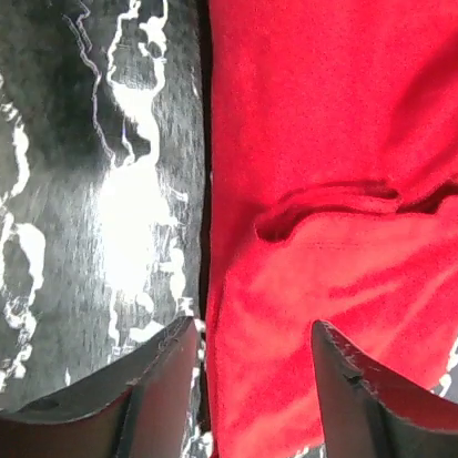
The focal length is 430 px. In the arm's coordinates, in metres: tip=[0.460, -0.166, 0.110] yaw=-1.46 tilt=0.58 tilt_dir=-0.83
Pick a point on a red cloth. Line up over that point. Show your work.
Red cloth: pixel (372, 119)
Spot straight below the gripper: (168, 222)
Error right in the picture ≈ 0.113 m
Error up in the picture ≈ 0.045 m
Picture right, in the arm's axes = (cos(yaw), sin(yaw)) = (cos(-1.46), sin(-1.46)) = (0.111, -0.994)
Picture up, in the arm's axes = (-sin(yaw), cos(yaw)) = (0.994, 0.111)
Move = error right * picture right + error up * picture up = 0.113 * (0.111, -0.994) + 0.045 * (0.994, 0.111) = (0.057, -0.107) m
New position = tip + move = (0.460, -0.166) + (0.057, -0.107) = (0.517, -0.273) m
Distance to move = sqrt(0.057^2 + (-0.107)^2) = 0.121 m
Lined up before moving (within 0.02 m)? 0.121 >= 0.02, so no
